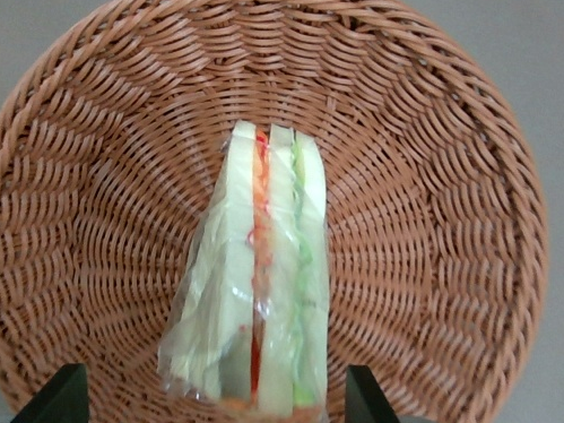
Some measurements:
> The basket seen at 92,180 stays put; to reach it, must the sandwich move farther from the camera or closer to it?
Farther.
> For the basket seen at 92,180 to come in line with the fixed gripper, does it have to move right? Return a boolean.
True
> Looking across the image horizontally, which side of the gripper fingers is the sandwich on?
Right.
